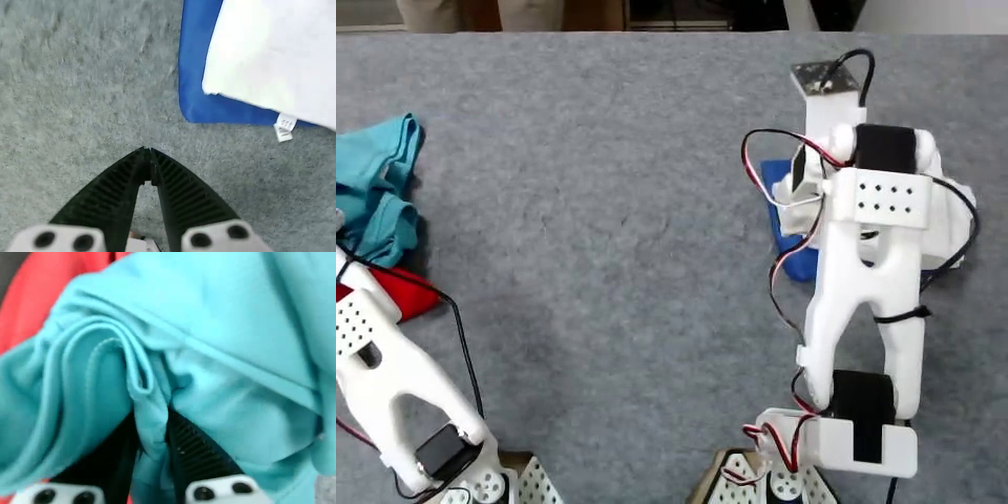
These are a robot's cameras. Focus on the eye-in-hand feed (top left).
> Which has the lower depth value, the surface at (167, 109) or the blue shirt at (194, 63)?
blue shirt at (194, 63)
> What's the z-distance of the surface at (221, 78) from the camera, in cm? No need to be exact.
19
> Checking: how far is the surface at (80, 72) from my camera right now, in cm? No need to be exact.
23
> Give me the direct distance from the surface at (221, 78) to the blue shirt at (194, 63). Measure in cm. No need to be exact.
3
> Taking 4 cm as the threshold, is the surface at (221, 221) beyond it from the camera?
Yes.
